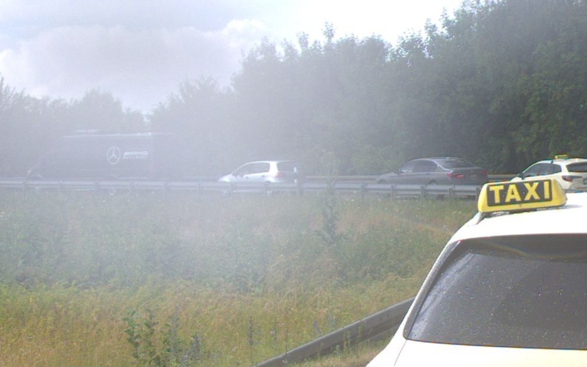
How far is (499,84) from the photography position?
7733 cm

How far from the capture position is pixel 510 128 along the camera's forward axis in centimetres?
7720

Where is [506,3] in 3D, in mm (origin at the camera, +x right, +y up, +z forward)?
(8216, 6883, 77333)

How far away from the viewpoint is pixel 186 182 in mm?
78247

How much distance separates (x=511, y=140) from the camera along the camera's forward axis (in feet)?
252

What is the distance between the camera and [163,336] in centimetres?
2011

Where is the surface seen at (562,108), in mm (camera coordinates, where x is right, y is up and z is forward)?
(9938, 2740, 73941)

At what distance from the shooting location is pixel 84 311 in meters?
24.2

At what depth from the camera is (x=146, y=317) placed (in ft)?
75.9

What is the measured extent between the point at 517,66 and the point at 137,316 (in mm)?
55195

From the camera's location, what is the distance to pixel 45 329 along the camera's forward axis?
66.9ft

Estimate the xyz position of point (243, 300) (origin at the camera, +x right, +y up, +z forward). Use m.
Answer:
(-0.65, -1.52, 26.11)

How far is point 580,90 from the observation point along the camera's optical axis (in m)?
73.0
